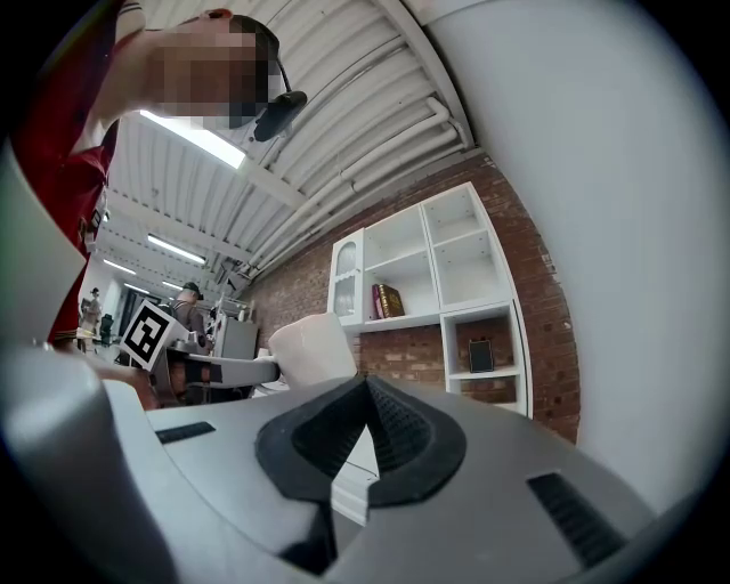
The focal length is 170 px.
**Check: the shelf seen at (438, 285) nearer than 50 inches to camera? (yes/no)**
yes

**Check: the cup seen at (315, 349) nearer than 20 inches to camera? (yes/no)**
yes

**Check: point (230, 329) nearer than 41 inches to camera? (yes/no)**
no

